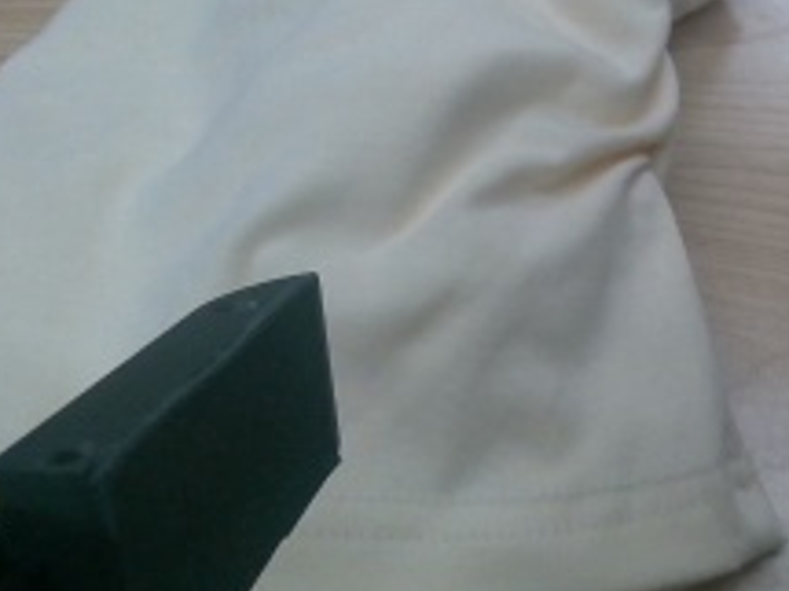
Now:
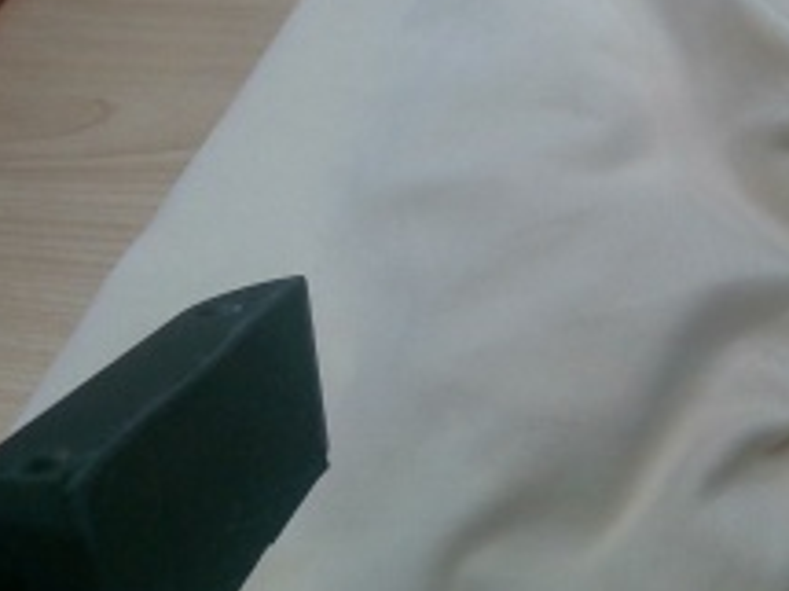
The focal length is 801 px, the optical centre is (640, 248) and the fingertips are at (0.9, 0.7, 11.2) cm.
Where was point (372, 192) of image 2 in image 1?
[232, 6]
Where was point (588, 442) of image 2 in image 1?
[381, 161]
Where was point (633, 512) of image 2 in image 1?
[415, 222]
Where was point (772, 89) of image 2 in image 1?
out of view
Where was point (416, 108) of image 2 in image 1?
out of view
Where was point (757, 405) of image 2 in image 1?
[531, 149]
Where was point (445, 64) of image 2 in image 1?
out of view
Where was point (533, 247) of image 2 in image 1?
[355, 26]
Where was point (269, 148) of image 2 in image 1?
out of view
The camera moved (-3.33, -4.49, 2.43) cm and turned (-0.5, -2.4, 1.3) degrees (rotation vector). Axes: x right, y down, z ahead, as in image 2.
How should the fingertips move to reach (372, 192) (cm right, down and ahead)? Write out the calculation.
Match in image 1: (232, 6)
Lens distortion: small
With the camera's turn undone = (232, 6) rotated by (0.5, 2.4, -1.3) degrees = (267, 12)
Shift in y = 12 - 192 = -180 px
Pixels from centre = 12 - 248 = -236 px
Depth = (focal length × move down - pixels from centre × move ahead) / shift = (801 × (-4.49) - (-236) × 2.43) / (-180) = (-3596.49 - (-573.48)) / (-180) = -3023.01 / (-180) = 16.8 cm
Right of the camera = (x - centre x) × depth / focal length = (372 - 640) × 16.8 / 801 = -5.6 cm
Down from the camera = (y - centre y) × depth / focal length = (192 - 248) × 16.8 / 801 = -1.2 cm
From the fingertips = (right, down, depth) - fingertips = (-5.6, -1.2, 16.8) - (0.9, 0.7, 11.2) = (-6.5, -1.9, 5.6) cm
Between the fingers? no
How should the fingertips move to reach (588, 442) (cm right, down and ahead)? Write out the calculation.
Match in image 1: (381, 161)
Lens distortion: small
With the camera's turn undone = (381, 161) rotated by (0.5, 2.4, -1.3) degrees = (415, 161)
Shift in y = 161 - 442 = -281 px
Pixels from centre = 161 - 248 = -87 px
Depth = (focal length × move down - pixels from centre × move ahead) / shift = (801 × (-4.49) - (-87) × 2.43) / (-281) = (-3596.49 - (-211.41)) / (-281) = -3385.08 / (-281) = 12.0 cm
Right of the camera = (x - centre x) × depth / focal length = (588 - 640) × 12.0 / 801 = -0.8 cm
Down from the camera = (y - centre y) × depth / focal length = (442 - 248) × 12.0 / 801 = 2.9 cm
From the fingertips = (right, down, depth) - fingertips = (-0.8, 2.9, 12.0) - (0.9, 0.7, 11.2) = (-1.7, 2.2, 0.8) cm
Between the fingers? no
